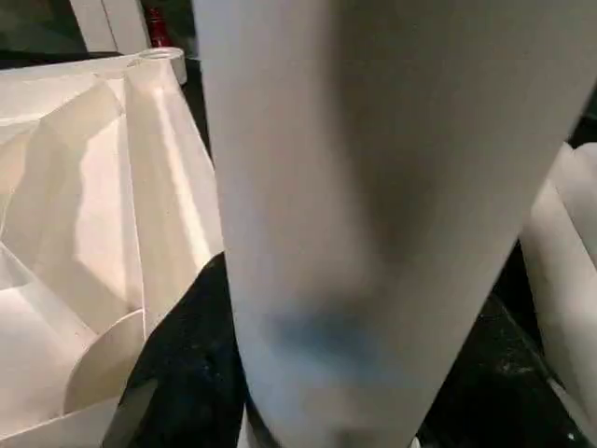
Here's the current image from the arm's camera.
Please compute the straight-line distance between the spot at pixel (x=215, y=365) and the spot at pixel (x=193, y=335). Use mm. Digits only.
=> 7
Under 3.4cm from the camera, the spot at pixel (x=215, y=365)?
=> no
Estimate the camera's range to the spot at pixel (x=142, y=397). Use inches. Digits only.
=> 2.3
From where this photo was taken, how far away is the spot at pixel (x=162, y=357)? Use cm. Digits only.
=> 6.5
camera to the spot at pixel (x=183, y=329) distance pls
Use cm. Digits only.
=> 7.1
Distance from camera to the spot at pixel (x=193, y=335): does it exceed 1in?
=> yes
